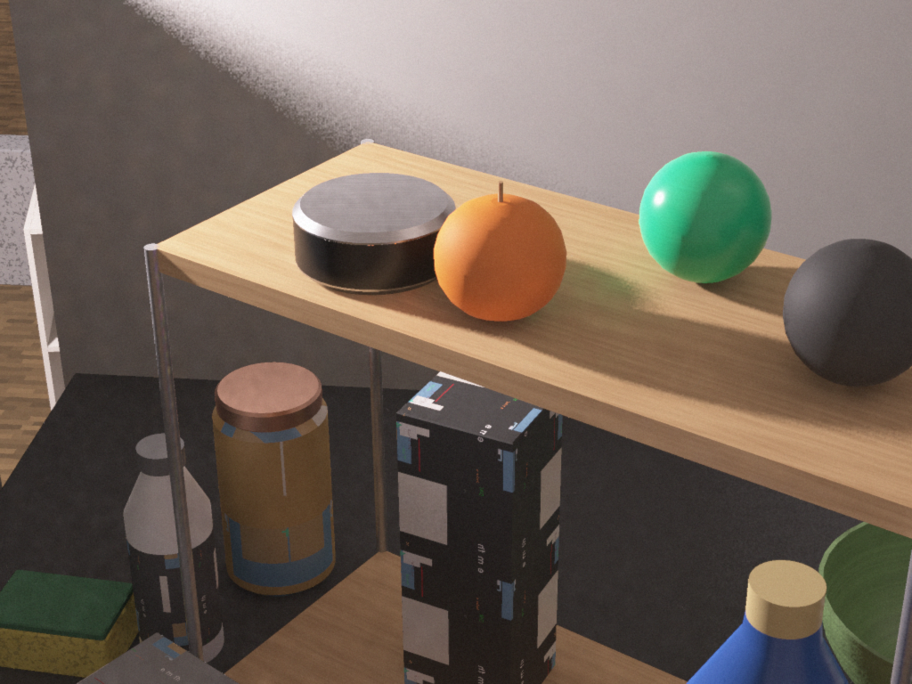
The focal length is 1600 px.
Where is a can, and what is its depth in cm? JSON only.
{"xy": [370, 232], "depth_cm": 79.5}
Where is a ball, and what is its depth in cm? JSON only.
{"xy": [852, 313], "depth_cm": 68.8}
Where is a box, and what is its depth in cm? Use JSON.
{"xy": [477, 535], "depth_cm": 92.5}
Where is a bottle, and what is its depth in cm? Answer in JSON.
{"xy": [162, 552], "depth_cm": 100.9}
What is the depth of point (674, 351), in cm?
75.8
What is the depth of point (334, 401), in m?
1.358
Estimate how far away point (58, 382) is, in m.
2.016
